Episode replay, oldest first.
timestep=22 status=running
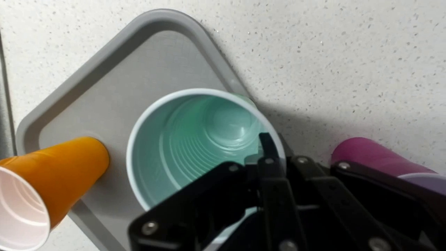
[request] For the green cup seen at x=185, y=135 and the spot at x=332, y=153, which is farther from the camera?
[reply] spot at x=332, y=153
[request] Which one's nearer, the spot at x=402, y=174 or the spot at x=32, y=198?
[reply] spot at x=402, y=174
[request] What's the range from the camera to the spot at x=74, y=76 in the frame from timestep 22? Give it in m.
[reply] 0.295
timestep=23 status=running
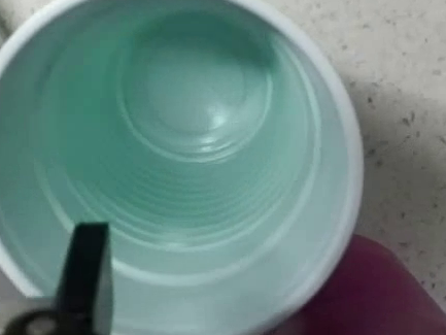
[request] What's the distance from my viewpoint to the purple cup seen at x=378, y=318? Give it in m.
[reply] 0.211
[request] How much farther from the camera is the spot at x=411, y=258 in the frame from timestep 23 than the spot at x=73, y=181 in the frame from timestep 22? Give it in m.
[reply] 0.041
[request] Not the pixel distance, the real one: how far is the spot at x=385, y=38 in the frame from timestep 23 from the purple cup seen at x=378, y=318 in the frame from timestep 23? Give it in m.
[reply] 0.113
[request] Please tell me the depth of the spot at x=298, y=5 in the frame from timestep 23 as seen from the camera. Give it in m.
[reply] 0.277
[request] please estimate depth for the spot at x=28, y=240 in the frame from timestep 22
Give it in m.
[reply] 0.249
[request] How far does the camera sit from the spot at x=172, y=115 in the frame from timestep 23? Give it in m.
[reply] 0.269
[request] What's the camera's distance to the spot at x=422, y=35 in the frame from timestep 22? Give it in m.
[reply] 0.250
